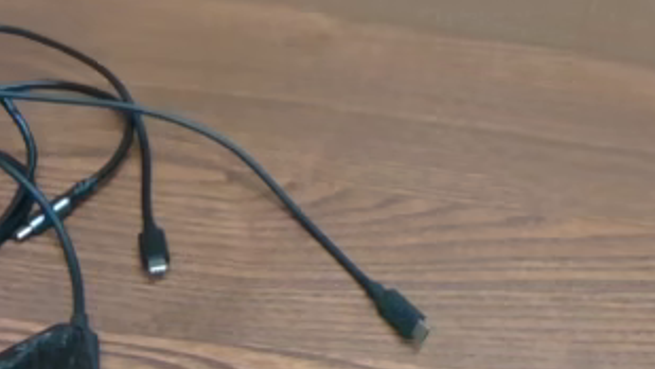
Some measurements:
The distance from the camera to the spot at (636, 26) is 22.7in.
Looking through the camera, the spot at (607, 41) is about 23.2in away.
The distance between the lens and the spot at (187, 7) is 23.4in.
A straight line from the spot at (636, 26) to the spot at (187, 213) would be 16.9in long.
